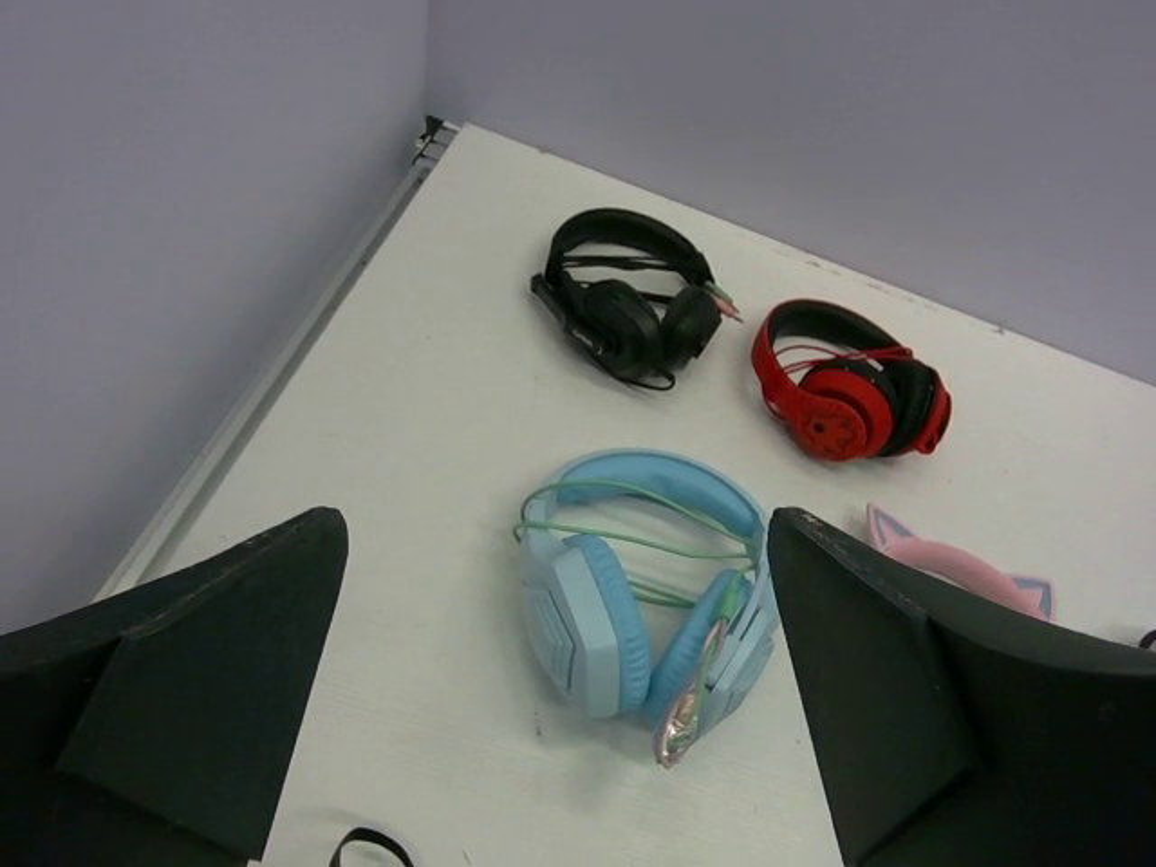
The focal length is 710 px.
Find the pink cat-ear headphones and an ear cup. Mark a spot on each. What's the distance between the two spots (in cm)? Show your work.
Pink cat-ear headphones: pixel (1025, 595), depth ≈ 57.4 cm
Ear cup: pixel (604, 564), depth ≈ 41.6 cm
Offset in the image plane ≈ 35.5 cm
Depth offset = 57.4 − 41.6 = 15.8 cm
Straight-line distance = √(offset in the image plane² + depth offset²) = √(35.5² + 15.8²) = 38.9 cm
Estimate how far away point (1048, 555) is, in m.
0.629
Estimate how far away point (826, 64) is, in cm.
64.2
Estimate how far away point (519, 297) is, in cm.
64.9
